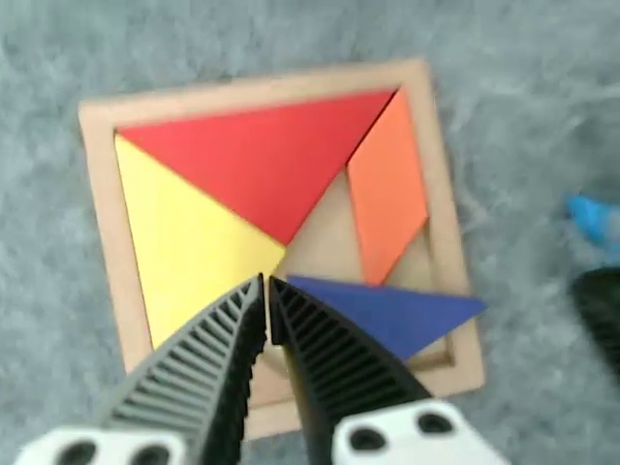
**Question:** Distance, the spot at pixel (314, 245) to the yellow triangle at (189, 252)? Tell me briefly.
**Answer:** 44 mm

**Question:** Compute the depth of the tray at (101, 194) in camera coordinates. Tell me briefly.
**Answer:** Estimated at 146 mm.

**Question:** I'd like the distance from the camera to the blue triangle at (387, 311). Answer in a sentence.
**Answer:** The depth is 148 mm.

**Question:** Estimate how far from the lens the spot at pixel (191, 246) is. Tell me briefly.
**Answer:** 147 mm from the camera.

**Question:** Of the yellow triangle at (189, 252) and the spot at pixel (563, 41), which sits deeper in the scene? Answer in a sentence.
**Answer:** I think the spot at pixel (563, 41).

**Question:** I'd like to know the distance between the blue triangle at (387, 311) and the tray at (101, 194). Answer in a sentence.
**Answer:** That's roughly 104 mm.

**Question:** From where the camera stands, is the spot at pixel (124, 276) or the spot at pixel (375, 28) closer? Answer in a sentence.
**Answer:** The spot at pixel (124, 276) is the nearer one.

